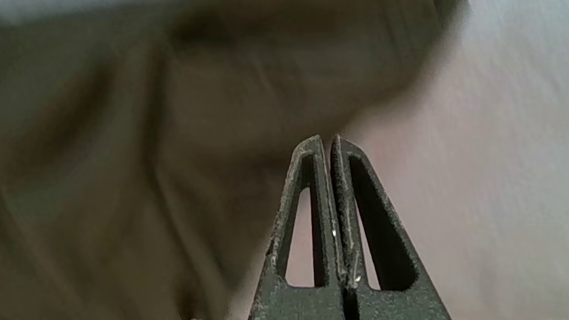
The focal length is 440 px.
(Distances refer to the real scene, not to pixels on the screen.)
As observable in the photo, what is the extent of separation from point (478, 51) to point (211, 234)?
0.461 ft

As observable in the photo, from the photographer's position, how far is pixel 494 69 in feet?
0.615

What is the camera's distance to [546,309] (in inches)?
9.25

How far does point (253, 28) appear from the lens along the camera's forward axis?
167mm

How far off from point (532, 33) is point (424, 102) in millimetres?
53

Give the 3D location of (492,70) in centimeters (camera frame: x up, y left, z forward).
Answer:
(3.9, -9.1, 18.8)

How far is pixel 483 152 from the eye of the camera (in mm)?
201

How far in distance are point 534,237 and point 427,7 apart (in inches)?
5.14

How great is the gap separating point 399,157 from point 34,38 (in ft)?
0.531

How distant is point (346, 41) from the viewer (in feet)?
0.554

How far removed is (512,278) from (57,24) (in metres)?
0.244

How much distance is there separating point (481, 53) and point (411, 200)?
0.243 ft

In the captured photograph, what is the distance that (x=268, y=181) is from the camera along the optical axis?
0.186 metres

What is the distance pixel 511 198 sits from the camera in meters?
0.209

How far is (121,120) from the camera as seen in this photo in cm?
17.6

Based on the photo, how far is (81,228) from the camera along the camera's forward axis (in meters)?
0.189

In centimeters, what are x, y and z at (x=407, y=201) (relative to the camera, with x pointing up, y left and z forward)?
(-2.0, -6.0, 21.1)

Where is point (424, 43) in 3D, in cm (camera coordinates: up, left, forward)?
(4.7, -5.6, 17.3)
